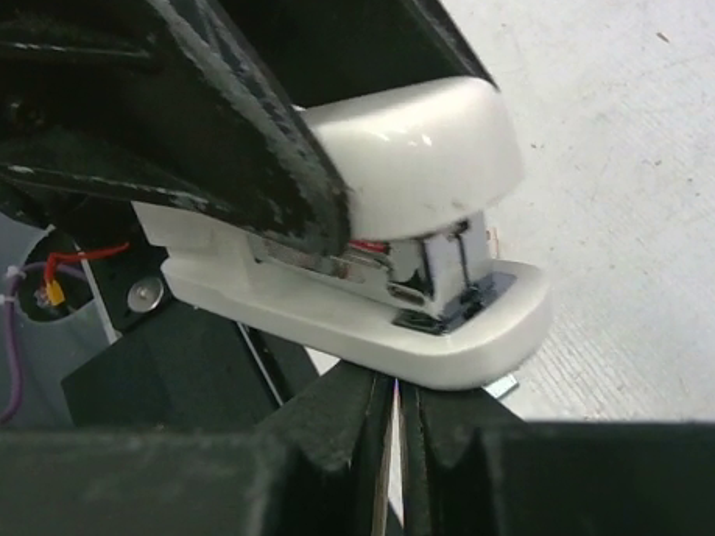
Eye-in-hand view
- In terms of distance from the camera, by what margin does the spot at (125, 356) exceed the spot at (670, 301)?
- ~11.1 cm
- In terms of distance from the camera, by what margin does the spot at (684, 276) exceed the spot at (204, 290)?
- ~21.9 cm
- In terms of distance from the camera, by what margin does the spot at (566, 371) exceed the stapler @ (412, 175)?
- ~27.9 cm
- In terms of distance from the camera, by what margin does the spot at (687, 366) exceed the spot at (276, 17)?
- ~21.2 cm
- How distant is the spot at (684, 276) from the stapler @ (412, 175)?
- ~33.8 cm
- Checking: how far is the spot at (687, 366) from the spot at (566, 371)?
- ~6.8 cm
